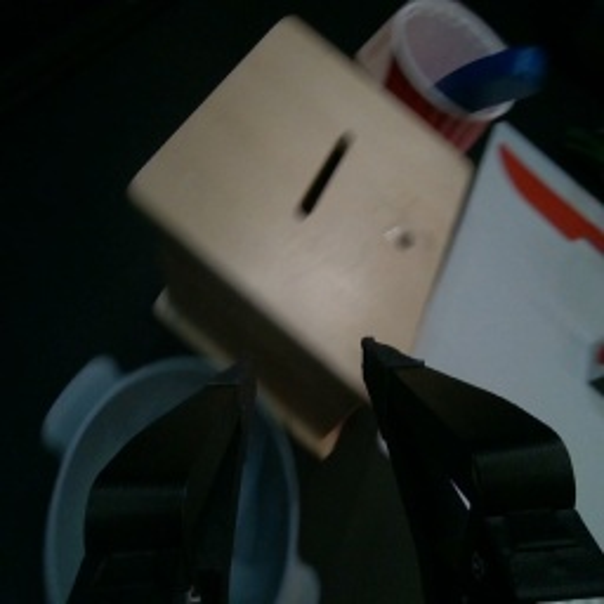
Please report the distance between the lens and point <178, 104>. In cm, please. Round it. 32 cm.
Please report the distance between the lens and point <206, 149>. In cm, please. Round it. 19 cm.
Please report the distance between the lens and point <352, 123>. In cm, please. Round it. 22 cm.
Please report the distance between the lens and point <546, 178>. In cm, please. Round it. 41 cm.
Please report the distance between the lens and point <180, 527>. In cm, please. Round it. 7 cm.
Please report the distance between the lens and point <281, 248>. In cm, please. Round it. 18 cm.
